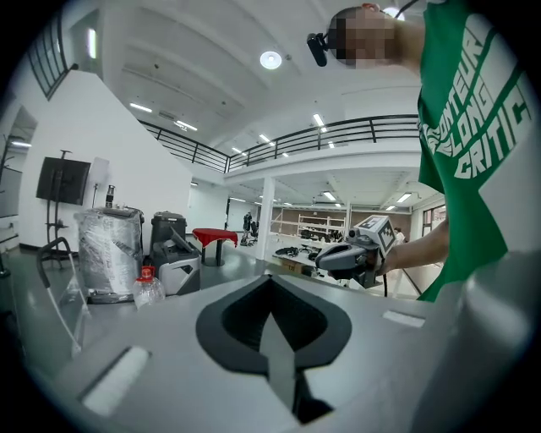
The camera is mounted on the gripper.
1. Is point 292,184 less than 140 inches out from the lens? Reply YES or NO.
NO.
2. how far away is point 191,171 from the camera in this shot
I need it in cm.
Approximately 381.4 centimeters.
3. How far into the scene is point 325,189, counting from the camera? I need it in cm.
Approximately 458.7 centimeters.
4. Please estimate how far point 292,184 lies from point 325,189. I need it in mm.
Approximately 1276 millimeters.
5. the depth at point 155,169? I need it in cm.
Approximately 197.8 centimeters.
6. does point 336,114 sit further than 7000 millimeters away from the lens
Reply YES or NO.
NO.
